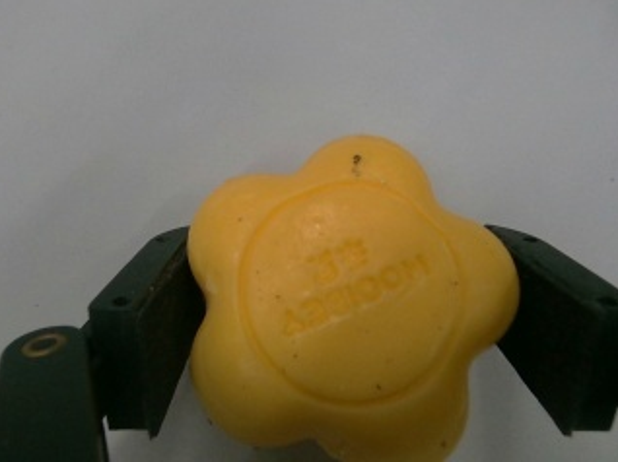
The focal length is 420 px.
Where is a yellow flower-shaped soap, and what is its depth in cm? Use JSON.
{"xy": [360, 284], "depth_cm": 6.3}
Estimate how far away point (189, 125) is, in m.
0.12
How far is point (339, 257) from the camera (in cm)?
6.4
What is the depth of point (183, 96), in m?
0.12
